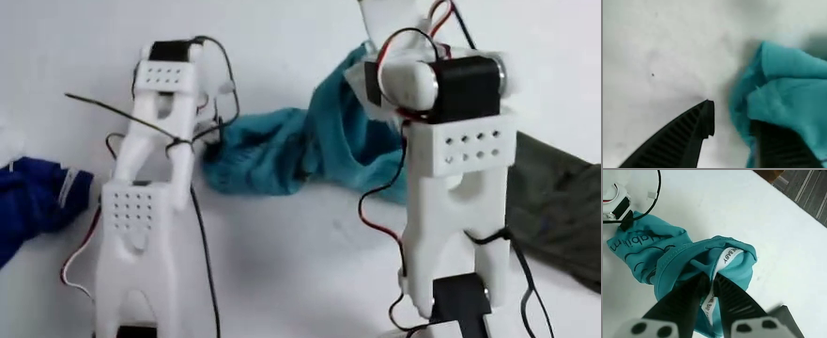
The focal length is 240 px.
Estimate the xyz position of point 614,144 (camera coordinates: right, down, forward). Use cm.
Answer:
(-6.4, 3.8, 15.7)

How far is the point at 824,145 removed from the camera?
96mm

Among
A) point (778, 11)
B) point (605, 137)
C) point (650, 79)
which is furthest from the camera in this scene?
point (605, 137)

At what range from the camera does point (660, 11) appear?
0.336ft

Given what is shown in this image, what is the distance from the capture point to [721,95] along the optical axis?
5.02 inches

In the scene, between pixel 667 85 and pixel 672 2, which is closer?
pixel 672 2

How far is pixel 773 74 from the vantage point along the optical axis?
0.356 feet

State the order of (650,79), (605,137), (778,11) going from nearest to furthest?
(778,11) → (650,79) → (605,137)

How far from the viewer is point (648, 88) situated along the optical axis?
0.127m

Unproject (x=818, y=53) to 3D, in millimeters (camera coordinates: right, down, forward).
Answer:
(49, -15, 111)

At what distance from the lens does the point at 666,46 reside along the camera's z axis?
0.365ft

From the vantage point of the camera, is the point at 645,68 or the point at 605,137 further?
the point at 605,137

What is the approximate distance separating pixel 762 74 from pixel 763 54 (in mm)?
11

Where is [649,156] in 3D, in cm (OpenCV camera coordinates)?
(-2.4, 2.7, 9.2)

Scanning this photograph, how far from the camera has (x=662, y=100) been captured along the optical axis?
0.434 feet

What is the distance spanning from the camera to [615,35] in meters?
0.109

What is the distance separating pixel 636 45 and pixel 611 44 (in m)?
0.012

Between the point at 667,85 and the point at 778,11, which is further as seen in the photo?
the point at 667,85

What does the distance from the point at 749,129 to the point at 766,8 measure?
0.197 feet

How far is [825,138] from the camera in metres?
0.095

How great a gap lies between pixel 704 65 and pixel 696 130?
31mm

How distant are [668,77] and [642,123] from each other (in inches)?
1.53

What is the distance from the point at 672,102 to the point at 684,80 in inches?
0.69
